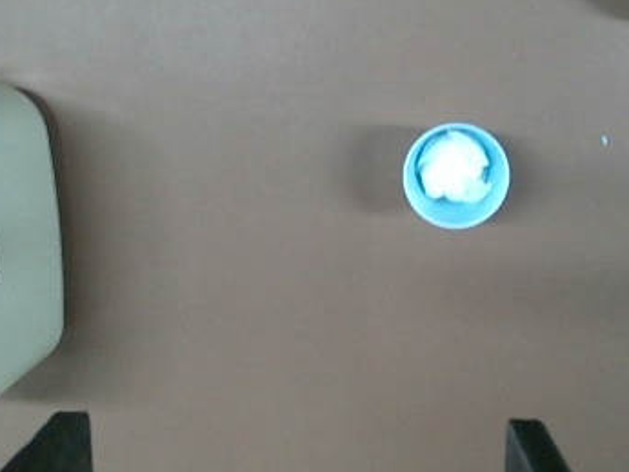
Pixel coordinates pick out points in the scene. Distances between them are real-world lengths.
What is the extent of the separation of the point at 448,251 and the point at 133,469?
359 millimetres

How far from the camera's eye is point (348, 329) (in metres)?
0.63

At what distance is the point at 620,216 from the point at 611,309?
81 millimetres

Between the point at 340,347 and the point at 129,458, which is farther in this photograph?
the point at 129,458

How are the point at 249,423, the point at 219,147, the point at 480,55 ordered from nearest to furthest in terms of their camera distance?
1. the point at 480,55
2. the point at 219,147
3. the point at 249,423

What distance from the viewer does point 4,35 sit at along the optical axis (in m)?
0.60

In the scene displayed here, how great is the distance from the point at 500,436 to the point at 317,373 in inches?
6.85

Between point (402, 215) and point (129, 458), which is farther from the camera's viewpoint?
point (129, 458)

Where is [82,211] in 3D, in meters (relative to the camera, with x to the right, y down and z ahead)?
(-0.204, -0.022, 0.632)

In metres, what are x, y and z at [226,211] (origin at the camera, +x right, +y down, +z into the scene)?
(-0.076, -0.022, 0.618)

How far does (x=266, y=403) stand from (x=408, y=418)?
129mm

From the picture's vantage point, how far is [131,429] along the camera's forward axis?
2.206 ft

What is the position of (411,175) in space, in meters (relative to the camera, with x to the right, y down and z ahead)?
(0.077, -0.049, 0.554)

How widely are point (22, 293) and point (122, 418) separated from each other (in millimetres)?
173

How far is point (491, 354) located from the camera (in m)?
0.62

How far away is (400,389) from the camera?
63.6cm

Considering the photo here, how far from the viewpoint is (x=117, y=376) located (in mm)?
663

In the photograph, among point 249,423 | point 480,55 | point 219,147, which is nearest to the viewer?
point 480,55

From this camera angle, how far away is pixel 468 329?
2.028ft

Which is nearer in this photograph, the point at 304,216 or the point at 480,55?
the point at 480,55

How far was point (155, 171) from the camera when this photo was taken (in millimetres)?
617

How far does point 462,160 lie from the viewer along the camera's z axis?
0.54 m

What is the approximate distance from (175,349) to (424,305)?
0.23 metres
